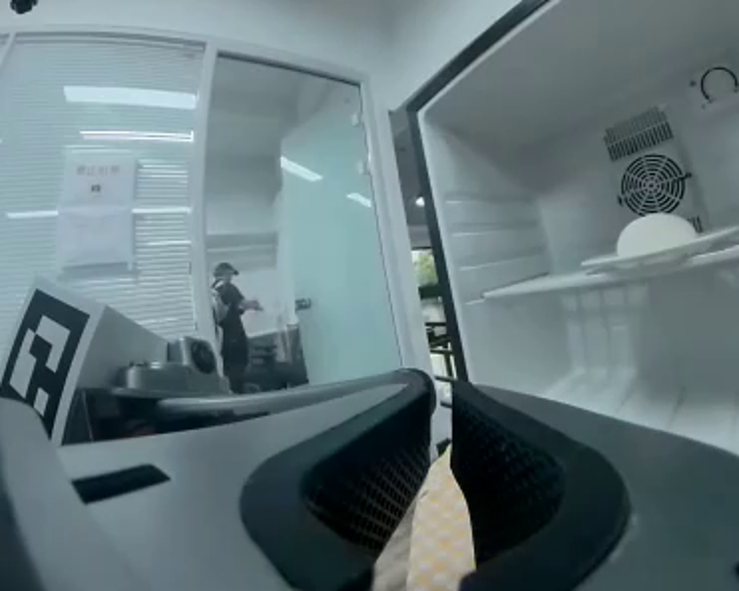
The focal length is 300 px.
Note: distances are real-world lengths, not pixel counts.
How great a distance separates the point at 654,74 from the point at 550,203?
0.767 feet

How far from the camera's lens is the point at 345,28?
1534mm

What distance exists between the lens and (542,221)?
1.310 feet

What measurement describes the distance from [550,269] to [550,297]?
4.4cm

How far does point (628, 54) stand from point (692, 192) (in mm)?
177

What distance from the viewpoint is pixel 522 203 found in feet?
1.264

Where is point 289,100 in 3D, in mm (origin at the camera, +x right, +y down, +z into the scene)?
(-509, -1100, 1546)

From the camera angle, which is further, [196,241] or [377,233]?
[377,233]

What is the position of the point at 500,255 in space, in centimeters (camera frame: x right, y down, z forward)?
(16.5, -4.7, 35.5)

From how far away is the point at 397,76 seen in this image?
162.1 cm

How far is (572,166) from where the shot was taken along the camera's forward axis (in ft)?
1.117

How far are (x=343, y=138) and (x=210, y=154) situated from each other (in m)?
0.766

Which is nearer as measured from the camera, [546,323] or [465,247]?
[465,247]

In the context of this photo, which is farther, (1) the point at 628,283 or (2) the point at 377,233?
(2) the point at 377,233

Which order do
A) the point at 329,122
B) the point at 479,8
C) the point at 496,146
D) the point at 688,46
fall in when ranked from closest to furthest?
1. the point at 688,46
2. the point at 496,146
3. the point at 479,8
4. the point at 329,122

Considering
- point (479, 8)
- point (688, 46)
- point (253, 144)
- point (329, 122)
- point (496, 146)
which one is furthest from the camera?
point (329, 122)

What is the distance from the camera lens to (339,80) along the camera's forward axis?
1.607 m

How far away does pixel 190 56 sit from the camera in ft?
3.931

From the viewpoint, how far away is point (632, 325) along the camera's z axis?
314 millimetres

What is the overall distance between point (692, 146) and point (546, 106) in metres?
0.191

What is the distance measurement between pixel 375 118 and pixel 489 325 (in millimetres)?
1719

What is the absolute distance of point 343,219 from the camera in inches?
67.54

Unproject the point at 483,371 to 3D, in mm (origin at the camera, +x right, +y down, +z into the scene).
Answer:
(125, 89, 328)
